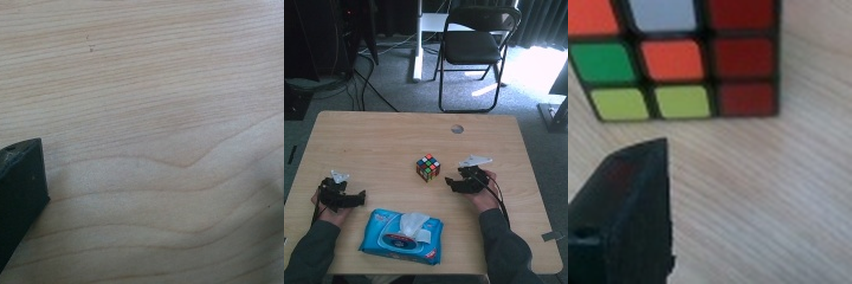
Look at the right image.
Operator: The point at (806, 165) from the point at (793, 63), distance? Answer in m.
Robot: 0.038 m
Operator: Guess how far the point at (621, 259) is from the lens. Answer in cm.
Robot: 7.2 cm
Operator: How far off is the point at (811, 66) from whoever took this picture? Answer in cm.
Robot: 18.0 cm
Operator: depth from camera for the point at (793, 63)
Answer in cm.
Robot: 18.1 cm
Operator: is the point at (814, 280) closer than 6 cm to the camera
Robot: no
